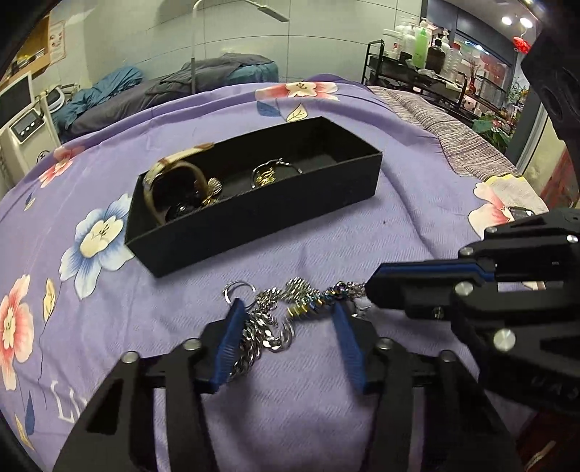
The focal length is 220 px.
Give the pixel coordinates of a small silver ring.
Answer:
(237, 291)

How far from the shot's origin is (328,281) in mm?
135

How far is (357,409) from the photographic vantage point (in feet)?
0.286

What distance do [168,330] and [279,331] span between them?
0.232ft

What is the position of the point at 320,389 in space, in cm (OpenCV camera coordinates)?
(1.6, 7.4, 9.7)

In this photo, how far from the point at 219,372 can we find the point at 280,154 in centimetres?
20.2

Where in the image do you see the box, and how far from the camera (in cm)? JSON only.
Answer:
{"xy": [254, 225], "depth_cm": 15.0}

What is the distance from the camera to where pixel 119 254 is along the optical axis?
0.157 meters

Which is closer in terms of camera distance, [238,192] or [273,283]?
[273,283]

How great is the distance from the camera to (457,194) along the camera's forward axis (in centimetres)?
17.9

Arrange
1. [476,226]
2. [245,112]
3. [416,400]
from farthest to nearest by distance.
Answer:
[245,112]
[476,226]
[416,400]

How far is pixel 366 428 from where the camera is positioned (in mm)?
79

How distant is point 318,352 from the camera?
0.359ft

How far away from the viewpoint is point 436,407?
0.047 metres

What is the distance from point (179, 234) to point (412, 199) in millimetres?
182

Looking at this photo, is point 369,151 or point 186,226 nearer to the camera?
point 186,226

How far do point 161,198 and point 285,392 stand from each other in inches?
7.64

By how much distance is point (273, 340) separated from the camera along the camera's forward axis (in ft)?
0.376

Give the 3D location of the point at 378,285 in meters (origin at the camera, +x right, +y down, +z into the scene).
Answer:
(0.040, 0.018, 0.095)
